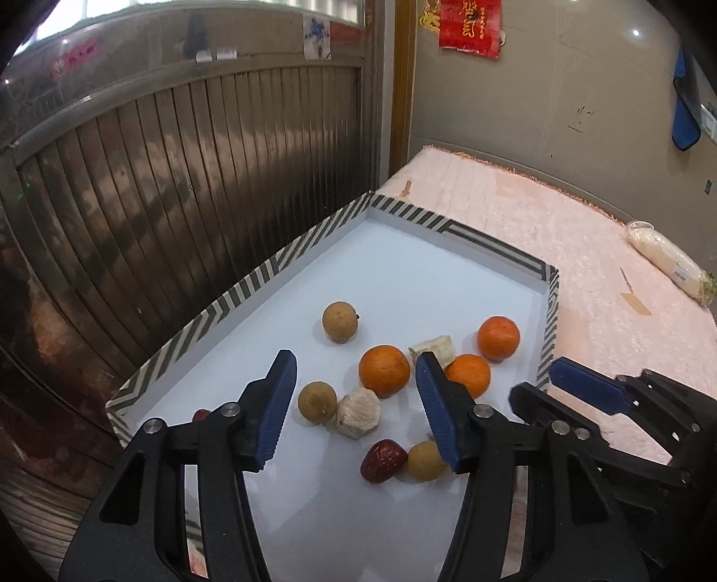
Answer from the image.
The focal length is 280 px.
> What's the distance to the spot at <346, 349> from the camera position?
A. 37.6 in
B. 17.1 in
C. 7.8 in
C. 7.8 in
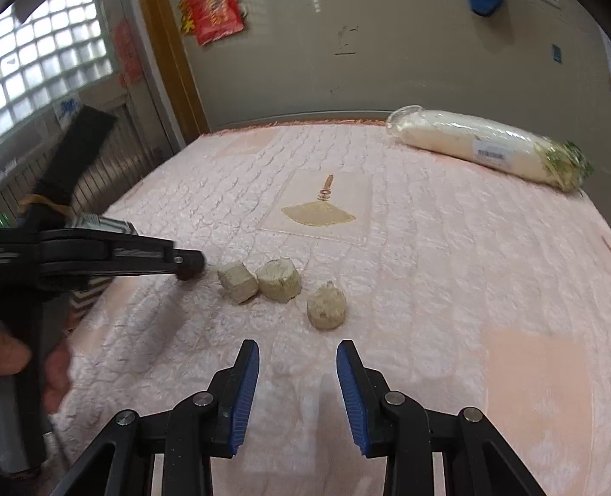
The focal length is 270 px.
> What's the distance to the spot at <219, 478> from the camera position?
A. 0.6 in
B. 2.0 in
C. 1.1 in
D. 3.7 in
D. 3.7 in
